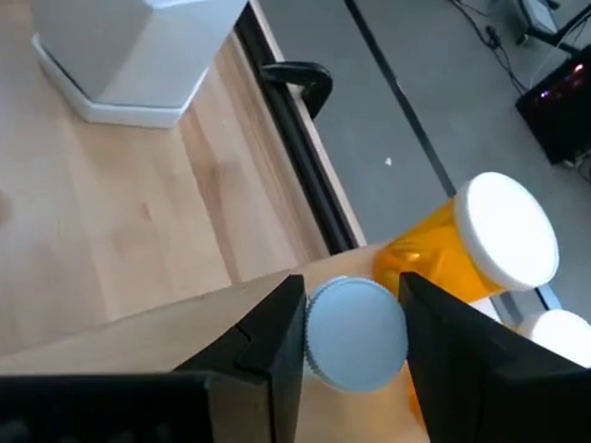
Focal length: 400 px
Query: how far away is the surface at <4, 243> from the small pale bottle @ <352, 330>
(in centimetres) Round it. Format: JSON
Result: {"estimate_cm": 27}
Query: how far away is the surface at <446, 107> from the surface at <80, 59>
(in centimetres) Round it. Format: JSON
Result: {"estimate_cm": 209}
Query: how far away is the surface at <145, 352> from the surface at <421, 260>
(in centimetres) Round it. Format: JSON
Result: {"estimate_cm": 11}
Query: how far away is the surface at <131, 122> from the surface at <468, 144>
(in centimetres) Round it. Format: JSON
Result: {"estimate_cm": 200}
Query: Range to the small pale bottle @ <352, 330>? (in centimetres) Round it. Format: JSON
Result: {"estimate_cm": 10}
